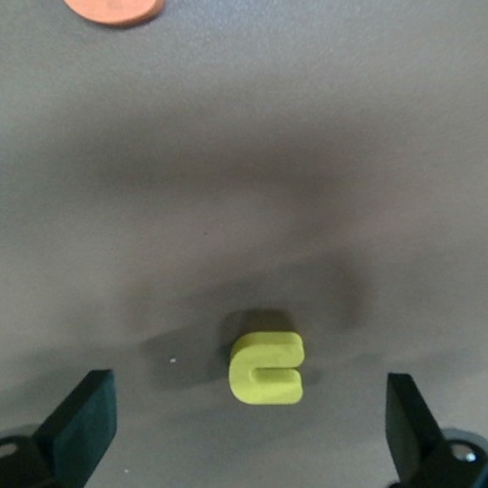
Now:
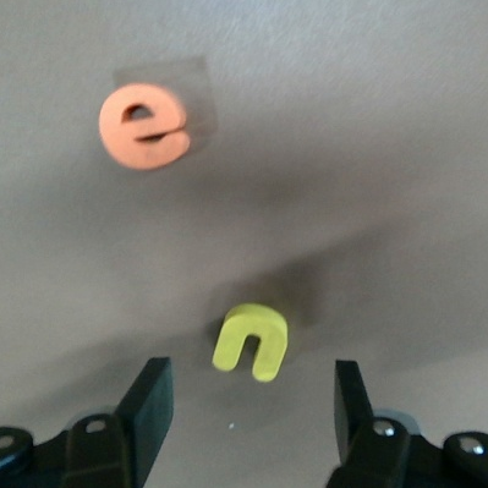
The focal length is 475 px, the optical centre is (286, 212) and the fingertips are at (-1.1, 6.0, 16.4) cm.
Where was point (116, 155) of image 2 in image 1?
[71, 0]
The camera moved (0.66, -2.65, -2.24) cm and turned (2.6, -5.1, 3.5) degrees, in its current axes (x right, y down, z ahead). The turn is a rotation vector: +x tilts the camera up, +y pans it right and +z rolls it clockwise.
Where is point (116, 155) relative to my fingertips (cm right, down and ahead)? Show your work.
In image 1: (71, 0)
Lens distortion: small
Without the rotation = (71, 0) rotated by (-2.6, 5.1, -3.5) degrees = (112, 44)
Disparity in y = 44 - 155 = -111 px
Pixels from centre = 44 - 212 = -168 px
Depth = (focal length × move down - pixels from centre × move ahead) / disparity = (475 × (-2.65) - (-168) × (-2.24)) / (-111) = (-1258.75 - 376.32) / (-111) = -1635.07 / (-111) = 14.7 cm
Right of the camera = (x - centre x) × depth / focal length = (116 - 286) × 14.7 / 475 = -5.3 cm
Down from the camera = (y - centre y) × depth / focal length = (155 - 212) × 14.7 / 475 = -1.8 cm
From the fingertips = (right, down, depth) - fingertips = (-5.3, -1.8, 14.7) - (-1.1, 6.0, 16.4) = (-4.2, -7.8, -1.7) cm
Between the fingers? no
